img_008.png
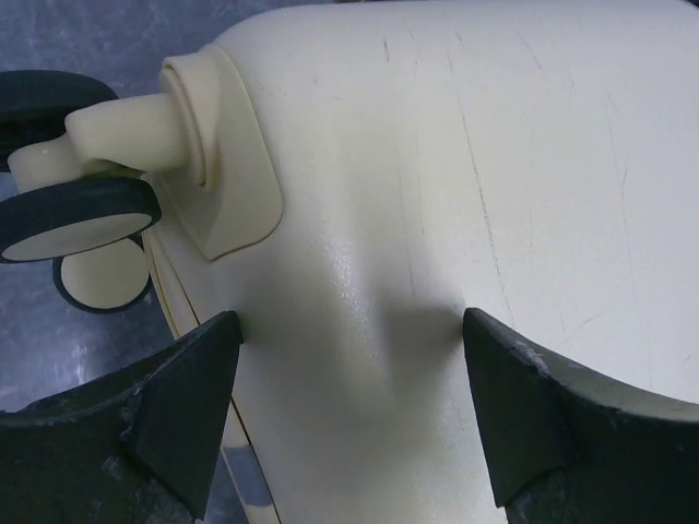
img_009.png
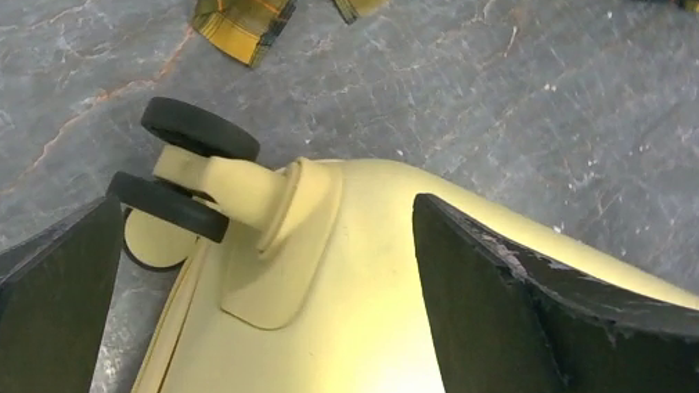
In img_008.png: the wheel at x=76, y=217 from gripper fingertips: 3.6 in
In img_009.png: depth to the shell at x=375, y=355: 7.1 in
